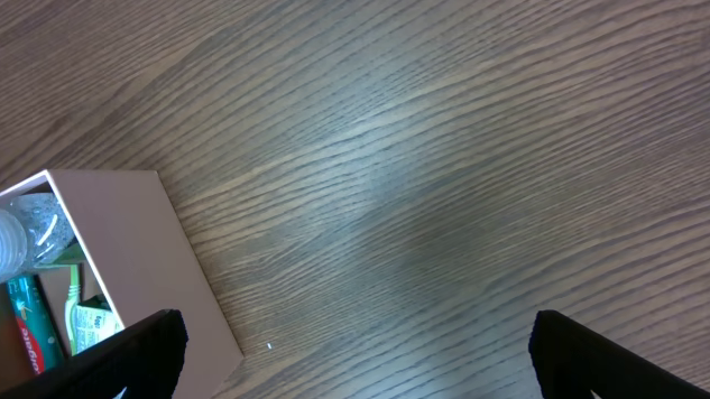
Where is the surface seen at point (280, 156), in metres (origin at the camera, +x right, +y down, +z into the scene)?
(-0.062, -0.037, 0.308)

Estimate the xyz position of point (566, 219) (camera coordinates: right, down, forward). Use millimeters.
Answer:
(167, 15, 286)

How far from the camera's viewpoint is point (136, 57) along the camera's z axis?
31.6 cm

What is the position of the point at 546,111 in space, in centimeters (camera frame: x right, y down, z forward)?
(15.0, -6.9, 28.2)

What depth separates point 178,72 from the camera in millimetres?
313

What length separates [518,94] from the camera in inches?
11.18

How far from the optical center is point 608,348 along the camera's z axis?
7.1 cm

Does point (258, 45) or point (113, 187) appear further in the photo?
point (258, 45)

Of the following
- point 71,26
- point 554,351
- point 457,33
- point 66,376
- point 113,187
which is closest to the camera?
point 66,376

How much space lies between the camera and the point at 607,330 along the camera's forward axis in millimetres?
287

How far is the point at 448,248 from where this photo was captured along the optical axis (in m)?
0.297

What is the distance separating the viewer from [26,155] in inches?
13.16

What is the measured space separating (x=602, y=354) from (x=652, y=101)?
11.43 inches

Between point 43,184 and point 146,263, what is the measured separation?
82 millimetres

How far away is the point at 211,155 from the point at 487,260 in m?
0.249

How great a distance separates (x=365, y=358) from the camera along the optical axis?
1.019 feet

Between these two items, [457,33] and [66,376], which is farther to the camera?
[457,33]

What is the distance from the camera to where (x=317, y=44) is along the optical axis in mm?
298

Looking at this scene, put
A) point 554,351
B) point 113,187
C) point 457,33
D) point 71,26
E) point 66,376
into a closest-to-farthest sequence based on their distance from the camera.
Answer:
point 66,376, point 554,351, point 113,187, point 457,33, point 71,26

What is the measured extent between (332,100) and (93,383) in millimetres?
264

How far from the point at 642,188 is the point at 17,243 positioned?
1.405 ft

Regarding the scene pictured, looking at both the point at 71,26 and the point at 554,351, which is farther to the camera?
the point at 71,26

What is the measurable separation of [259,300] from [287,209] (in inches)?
3.36
